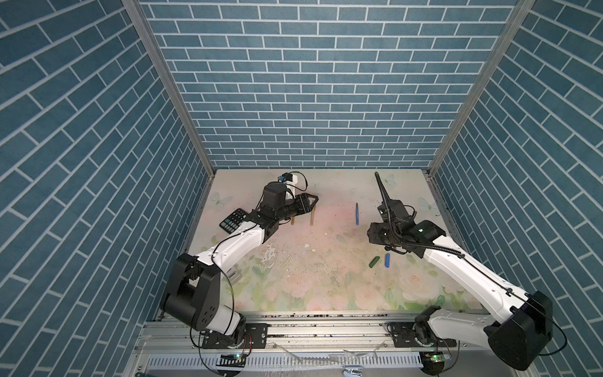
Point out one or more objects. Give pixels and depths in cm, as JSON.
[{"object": "green pen cap", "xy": [376, 259], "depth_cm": 91.9}]
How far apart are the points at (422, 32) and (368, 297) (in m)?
0.938
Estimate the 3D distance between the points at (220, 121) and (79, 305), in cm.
77.5
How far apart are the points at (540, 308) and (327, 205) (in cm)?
77.8
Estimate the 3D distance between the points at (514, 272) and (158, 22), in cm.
143.2
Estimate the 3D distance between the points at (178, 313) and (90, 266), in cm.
34.2
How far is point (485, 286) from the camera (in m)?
0.440
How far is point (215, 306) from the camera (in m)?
0.468
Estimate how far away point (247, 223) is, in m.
0.604
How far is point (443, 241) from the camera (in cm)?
52.7
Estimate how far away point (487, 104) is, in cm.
88.6
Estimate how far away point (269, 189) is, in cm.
65.1
